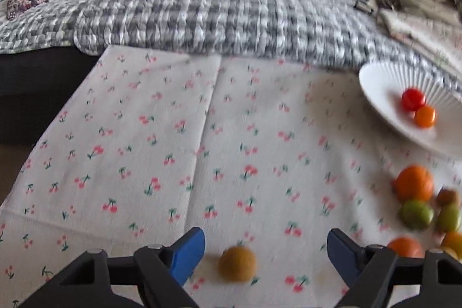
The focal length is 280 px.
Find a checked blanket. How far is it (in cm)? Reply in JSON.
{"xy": [233, 10], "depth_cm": 39.3}
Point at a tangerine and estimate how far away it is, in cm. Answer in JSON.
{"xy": [414, 183], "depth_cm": 24.8}
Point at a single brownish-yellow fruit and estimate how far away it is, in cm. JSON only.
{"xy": [238, 264], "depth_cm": 17.7}
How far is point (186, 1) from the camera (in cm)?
38.2
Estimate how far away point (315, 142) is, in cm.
30.2
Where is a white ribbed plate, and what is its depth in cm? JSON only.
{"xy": [453, 137], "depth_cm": 34.0}
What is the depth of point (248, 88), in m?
0.35
